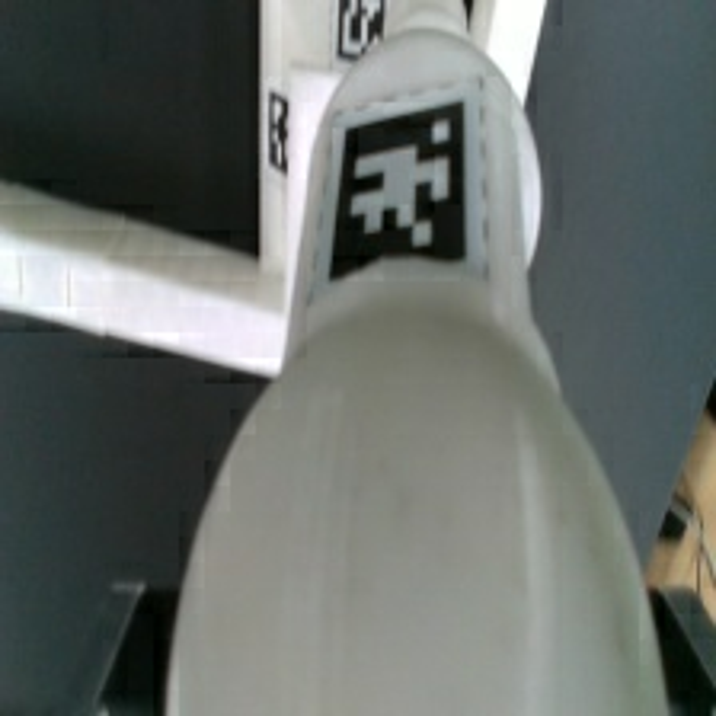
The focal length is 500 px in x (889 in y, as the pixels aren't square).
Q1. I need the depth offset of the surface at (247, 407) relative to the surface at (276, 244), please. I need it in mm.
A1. 43

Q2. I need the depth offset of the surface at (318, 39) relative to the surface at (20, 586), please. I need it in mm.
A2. -99

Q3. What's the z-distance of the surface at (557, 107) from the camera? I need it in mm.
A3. 246

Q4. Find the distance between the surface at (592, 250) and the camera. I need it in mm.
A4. 270

